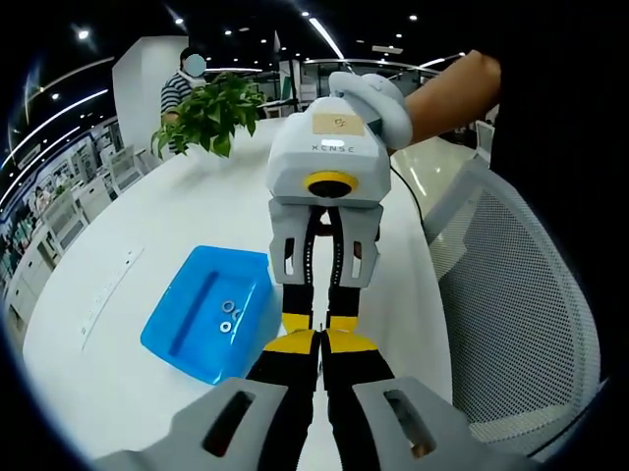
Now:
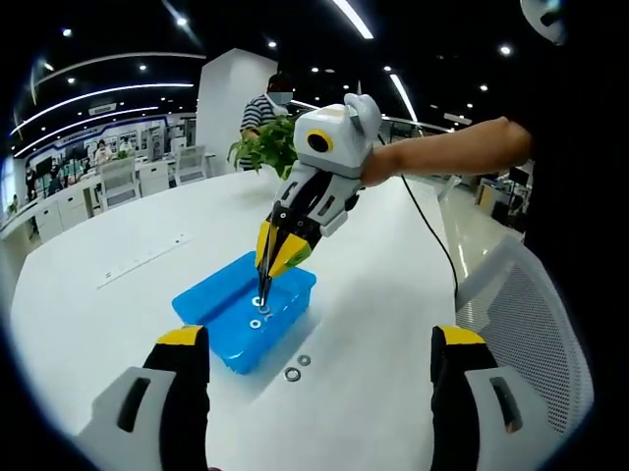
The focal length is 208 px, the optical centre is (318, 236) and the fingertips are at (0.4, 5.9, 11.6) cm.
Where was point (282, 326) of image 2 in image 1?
[253, 318]
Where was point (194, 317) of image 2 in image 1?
[164, 346]
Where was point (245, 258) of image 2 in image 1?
[192, 257]
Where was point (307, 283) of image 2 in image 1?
[261, 263]
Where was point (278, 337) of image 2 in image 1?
[252, 332]
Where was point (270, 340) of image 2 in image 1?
[245, 339]
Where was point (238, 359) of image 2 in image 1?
[220, 380]
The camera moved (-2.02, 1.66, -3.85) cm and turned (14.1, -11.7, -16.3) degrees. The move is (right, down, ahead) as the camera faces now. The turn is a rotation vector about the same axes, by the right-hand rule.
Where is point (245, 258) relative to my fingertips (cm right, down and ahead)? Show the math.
Same point in image 1: (192, 257)
Lens distortion: too large to triangulate
Depth ~ 31.0 cm
Right of the camera ~ -11.5 cm
Down from the camera ~ 3.4 cm
Offset = (right, down, depth) - fingertips = (-11.5, 3.4, 31.0) - (0.4, 5.9, 11.6) = (-11.9, -2.5, 19.4) cm
Is that point where the fingertips would close? no
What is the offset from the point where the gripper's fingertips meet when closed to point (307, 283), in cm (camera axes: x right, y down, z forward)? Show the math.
Same point in image 1: (261, 263)
Lens distortion: small
With the camera's turn undone = (261, 263) rotated by (-14.1, 11.7, 16.3) degrees = (290, 303)
Shift in y = 303 - 283 = 20 px
Pixels from centre = 303 - 236 = 67 px
Depth = (focal length * move down - pixels from centre * move ahead) / shift = (208 * 1.66 - 67 * (-3.85)) / 20 = (345.28 - (-257.95)) / 20 = 603.23 / 20 = 30.2 cm
Right of the camera = (x - centre x) * depth / focal length = (307 - 318) * 30.2 / 208 = -1.6 cm
Down from the camera = (y - centre y) * depth / focal length = (283 - 236) * 30.2 / 208 = 6.8 cm
Offset = (right, down, depth) - fingertips = (-1.6, 6.8, 30.2) - (0.4, 5.9, 11.6) = (-2.0, 0.9, 18.6) cm
Is that point where the fingertips would close? no
